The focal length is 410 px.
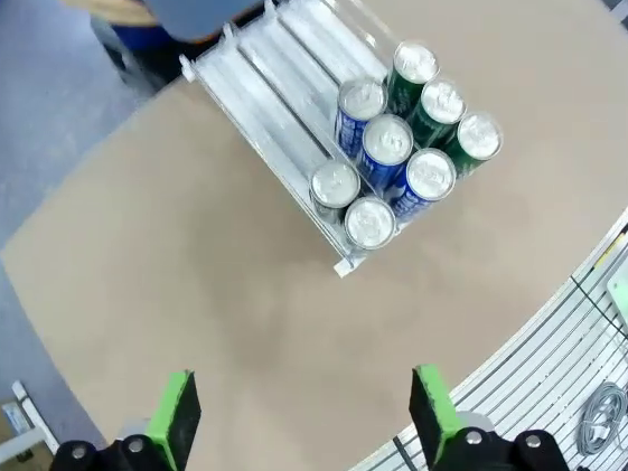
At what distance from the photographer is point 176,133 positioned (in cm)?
54.8

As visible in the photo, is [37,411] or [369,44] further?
[37,411]

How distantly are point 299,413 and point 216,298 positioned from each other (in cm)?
19.3

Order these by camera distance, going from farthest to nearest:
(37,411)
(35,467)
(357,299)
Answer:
(37,411) > (35,467) > (357,299)

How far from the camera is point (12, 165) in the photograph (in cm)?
147.3

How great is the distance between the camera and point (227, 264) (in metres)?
0.529

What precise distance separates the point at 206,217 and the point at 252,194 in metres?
0.071

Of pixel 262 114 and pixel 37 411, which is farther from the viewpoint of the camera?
pixel 37 411

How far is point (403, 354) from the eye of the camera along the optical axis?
0.514m

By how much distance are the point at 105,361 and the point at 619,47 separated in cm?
105.7

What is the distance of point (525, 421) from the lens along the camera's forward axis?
0.625 metres

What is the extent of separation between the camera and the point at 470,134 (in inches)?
15.52

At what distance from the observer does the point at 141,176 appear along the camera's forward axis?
543mm

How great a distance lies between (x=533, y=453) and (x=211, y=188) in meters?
0.512

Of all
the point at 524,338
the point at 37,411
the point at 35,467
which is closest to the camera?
the point at 524,338

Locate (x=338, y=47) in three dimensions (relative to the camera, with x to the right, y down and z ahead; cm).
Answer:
(3.7, -27.7, 55.1)

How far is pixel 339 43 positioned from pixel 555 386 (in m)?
0.712

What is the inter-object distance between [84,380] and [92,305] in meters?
0.119

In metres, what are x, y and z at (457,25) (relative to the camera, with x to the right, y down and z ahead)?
(0.229, -0.337, 0.557)

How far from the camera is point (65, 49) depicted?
5.042 feet

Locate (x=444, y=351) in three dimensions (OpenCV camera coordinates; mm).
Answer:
(179, 157, 513)

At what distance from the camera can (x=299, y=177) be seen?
1.748ft

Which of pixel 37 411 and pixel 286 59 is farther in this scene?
pixel 37 411
